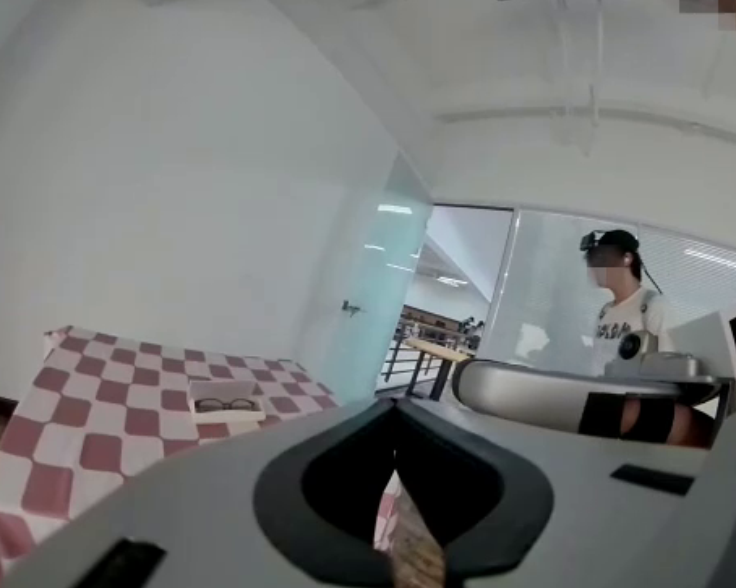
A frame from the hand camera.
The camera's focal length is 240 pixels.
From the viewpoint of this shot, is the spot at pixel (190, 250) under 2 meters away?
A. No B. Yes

B.

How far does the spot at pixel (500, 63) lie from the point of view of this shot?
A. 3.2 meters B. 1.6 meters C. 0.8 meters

B.

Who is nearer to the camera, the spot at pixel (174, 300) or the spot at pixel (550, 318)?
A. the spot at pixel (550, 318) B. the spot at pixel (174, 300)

B.

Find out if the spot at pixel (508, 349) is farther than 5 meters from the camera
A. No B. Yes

A.

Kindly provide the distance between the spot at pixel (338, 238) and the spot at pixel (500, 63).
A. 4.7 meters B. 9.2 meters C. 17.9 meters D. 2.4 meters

D.

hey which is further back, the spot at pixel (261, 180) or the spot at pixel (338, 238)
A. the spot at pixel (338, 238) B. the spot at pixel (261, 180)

A.

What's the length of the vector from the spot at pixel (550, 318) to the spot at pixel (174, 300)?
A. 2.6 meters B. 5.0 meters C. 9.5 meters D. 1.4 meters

A.

